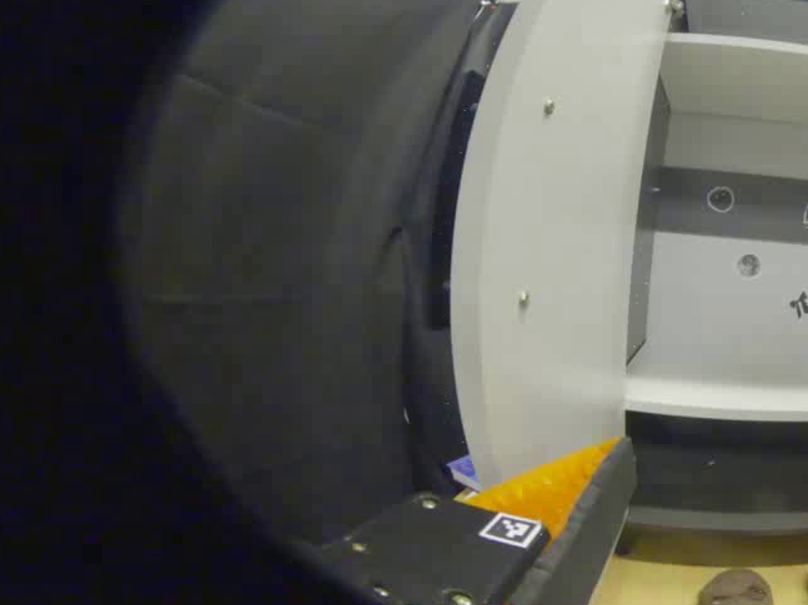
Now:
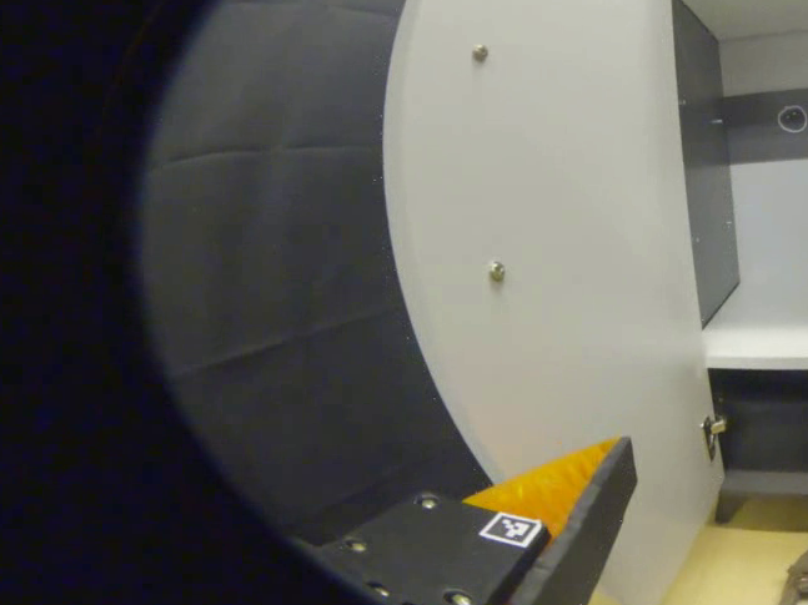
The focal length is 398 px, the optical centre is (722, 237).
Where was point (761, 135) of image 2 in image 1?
[689, 209]
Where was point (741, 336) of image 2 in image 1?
[653, 385]
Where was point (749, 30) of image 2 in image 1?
[703, 108]
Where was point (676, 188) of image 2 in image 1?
[627, 248]
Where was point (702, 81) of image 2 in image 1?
[655, 149]
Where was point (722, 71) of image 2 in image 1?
[667, 142]
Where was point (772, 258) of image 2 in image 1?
[677, 321]
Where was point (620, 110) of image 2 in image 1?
[611, 174]
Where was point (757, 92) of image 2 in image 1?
[694, 168]
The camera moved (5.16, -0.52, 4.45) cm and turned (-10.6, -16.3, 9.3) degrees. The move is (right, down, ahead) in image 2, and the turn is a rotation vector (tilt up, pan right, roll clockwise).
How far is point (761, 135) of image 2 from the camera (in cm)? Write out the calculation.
Same point in image 1: (689, 209)
Lens distortion: too large to triangulate
Depth by eye ≈ 58.2 cm
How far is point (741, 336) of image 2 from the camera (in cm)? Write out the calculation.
Same point in image 1: (653, 385)
Lens distortion: too large to triangulate
Depth by eye ≈ 39.9 cm
